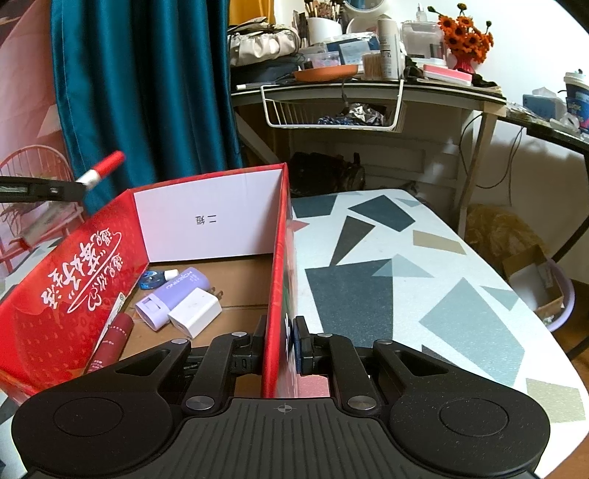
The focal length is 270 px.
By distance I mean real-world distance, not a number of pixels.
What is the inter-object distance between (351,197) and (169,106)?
0.433m

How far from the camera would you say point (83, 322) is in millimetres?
222

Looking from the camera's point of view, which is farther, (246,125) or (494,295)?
(246,125)

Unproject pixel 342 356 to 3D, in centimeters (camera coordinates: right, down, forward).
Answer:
(1.8, 3.0, 7.9)

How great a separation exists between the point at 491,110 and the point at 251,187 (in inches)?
18.82

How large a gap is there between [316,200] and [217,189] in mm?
260

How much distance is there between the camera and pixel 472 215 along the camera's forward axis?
0.829m

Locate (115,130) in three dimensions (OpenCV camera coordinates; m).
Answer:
(-0.347, -0.267, 0.451)

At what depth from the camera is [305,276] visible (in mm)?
339

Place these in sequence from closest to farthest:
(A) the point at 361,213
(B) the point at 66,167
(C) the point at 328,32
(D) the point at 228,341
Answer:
(D) the point at 228,341 → (A) the point at 361,213 → (C) the point at 328,32 → (B) the point at 66,167

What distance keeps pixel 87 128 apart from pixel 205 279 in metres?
0.475

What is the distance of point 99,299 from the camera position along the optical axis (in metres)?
0.252

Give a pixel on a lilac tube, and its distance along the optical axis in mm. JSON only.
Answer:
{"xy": [172, 294], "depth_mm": 283}

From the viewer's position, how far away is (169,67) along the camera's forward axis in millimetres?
442

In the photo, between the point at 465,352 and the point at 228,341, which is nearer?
the point at 228,341

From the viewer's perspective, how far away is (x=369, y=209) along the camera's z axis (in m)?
0.485

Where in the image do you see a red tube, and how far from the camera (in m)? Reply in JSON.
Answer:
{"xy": [110, 341], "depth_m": 0.232}

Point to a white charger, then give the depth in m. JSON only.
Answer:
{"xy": [195, 312], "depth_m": 0.262}

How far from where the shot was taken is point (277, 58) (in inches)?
25.96

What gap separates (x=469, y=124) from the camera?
2.459 ft
